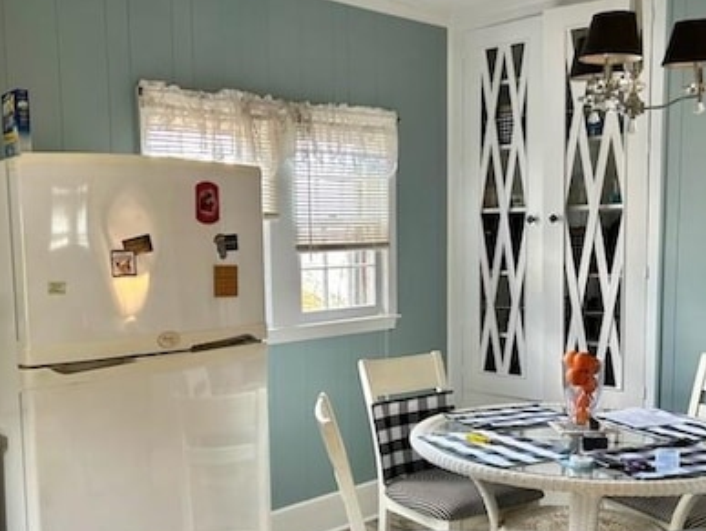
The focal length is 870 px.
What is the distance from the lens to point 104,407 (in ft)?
7.74

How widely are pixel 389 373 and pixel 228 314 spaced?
1004mm

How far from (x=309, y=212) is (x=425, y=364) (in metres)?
0.89

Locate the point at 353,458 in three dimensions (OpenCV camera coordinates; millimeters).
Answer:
(0, 955, 4270)

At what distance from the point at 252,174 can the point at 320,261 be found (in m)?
1.36

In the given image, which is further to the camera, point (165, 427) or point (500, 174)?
point (500, 174)

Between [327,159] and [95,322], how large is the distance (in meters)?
1.88

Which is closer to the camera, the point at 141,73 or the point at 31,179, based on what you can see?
the point at 31,179

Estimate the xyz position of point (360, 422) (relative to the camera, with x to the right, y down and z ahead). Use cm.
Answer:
(4, 77, 427)

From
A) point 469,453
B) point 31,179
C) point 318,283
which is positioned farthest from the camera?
point 318,283

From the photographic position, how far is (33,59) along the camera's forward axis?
118 inches

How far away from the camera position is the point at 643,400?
13.2 ft

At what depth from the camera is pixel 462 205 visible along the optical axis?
470 centimetres

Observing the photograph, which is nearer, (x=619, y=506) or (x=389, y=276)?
(x=619, y=506)

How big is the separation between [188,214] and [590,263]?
2.29 m

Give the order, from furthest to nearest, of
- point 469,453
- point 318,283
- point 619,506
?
1. point 318,283
2. point 619,506
3. point 469,453

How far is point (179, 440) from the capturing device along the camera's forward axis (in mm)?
2529

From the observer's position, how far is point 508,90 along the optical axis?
449 centimetres

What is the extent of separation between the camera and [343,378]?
4.16m

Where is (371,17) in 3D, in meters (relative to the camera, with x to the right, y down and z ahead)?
(0.08, -1.19, 4.30)

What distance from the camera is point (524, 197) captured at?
14.6 ft

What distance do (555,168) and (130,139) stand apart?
6.67 ft

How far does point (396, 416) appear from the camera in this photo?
10.9 feet
